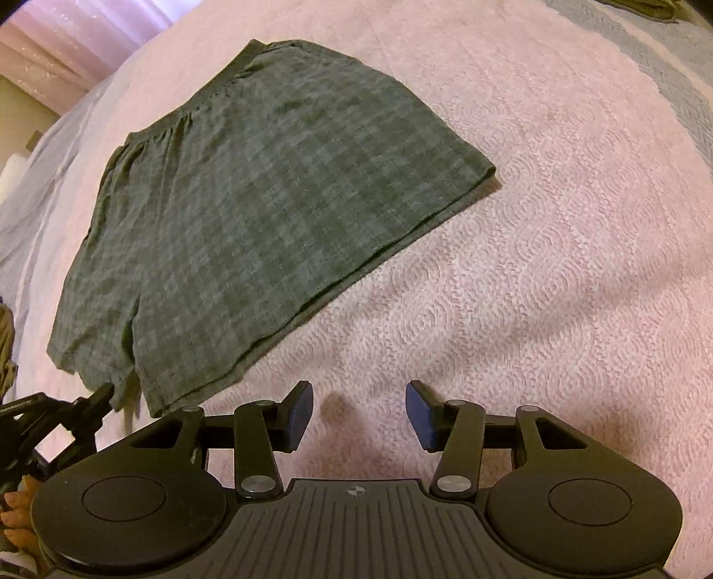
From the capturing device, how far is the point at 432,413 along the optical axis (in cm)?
9.4

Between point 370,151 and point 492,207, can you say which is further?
point 370,151

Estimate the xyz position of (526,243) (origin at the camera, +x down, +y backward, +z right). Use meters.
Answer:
(-0.032, -0.149, 0.087)

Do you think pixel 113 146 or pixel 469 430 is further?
pixel 113 146

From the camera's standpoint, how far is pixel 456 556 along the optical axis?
39 millimetres

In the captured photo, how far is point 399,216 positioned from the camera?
0.18m

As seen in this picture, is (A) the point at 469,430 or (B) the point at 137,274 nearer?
(A) the point at 469,430

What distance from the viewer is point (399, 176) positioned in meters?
0.18

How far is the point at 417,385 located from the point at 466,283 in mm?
65

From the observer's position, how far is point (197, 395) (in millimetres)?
200

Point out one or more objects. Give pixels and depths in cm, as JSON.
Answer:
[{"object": "pink textured bedspread", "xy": [556, 267], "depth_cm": 14.1}]

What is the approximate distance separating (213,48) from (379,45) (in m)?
0.34

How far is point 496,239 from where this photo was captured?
15.6 cm

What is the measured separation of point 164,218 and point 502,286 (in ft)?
0.93

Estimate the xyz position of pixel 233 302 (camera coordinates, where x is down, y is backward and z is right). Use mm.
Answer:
(-3, -205, -78)

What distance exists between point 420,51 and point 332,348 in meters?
0.25

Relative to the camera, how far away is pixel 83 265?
0.32 meters

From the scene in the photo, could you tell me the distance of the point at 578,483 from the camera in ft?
0.16
